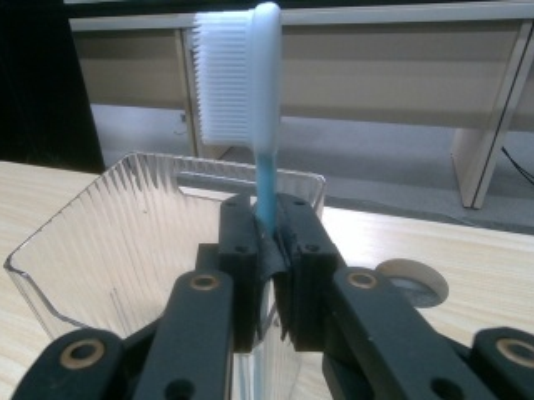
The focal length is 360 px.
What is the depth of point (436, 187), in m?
1.489
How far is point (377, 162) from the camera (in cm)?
171.3
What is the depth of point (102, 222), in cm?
18.6
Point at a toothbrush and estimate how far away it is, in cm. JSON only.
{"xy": [236, 35], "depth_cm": 8.0}
